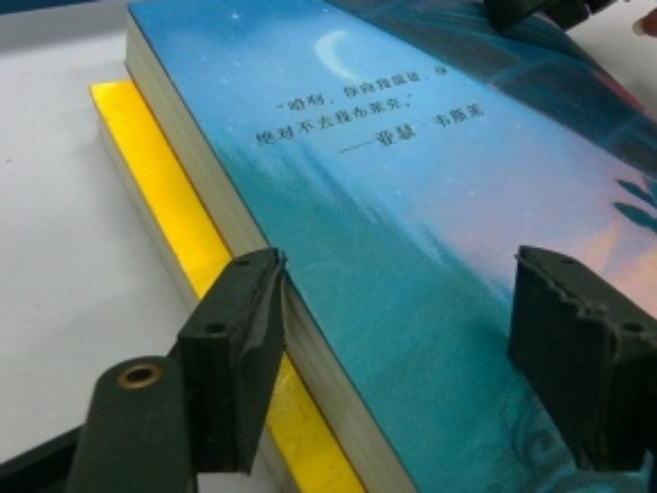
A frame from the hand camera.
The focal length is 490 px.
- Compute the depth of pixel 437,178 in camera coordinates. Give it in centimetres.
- Roughly 11.2 cm.
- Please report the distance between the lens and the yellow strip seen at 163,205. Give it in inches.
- Roughly 5.3 in.
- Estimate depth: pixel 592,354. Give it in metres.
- Roughly 0.065 m.
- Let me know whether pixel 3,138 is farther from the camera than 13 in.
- No.
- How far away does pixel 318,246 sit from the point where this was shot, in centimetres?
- Roughly 9.4 cm.
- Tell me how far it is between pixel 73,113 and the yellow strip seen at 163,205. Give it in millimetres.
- Roughly 50 mm.
